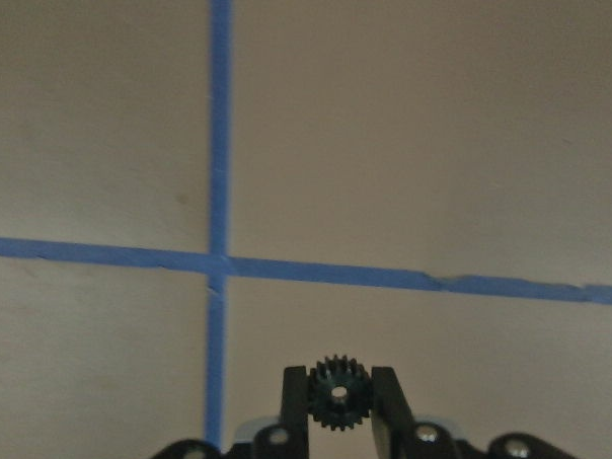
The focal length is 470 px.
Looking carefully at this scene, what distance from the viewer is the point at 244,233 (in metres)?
0.237

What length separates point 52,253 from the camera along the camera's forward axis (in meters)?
0.239

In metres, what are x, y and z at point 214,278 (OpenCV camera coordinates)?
(-0.047, 0.025, 0.242)

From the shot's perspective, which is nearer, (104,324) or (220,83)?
(220,83)

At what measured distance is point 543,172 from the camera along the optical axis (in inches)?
9.15

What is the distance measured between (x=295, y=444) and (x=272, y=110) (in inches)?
6.24

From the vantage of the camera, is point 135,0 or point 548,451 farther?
point 135,0

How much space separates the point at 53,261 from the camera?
0.240 m

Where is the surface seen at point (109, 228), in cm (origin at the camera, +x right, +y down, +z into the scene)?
(-9.9, -0.1, 23.7)

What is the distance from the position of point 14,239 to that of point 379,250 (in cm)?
18.5

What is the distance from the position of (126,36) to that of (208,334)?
152mm

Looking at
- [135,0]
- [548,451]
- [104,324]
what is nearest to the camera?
[548,451]

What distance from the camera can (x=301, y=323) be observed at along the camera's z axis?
0.246 meters

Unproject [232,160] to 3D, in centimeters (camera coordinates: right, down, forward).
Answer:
(-3.6, -3.4, 23.1)

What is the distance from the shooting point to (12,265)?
0.241m

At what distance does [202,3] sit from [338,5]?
0.209 feet

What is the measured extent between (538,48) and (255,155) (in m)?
0.143

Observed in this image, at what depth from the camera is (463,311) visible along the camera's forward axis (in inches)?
9.65

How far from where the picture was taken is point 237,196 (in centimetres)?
23.4

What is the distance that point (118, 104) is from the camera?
0.226 m

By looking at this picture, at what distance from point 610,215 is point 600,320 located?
5.6 centimetres

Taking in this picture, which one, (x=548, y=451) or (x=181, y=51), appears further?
(x=181, y=51)

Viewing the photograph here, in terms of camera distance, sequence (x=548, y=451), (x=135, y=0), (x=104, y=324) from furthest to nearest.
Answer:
1. (x=104, y=324)
2. (x=135, y=0)
3. (x=548, y=451)
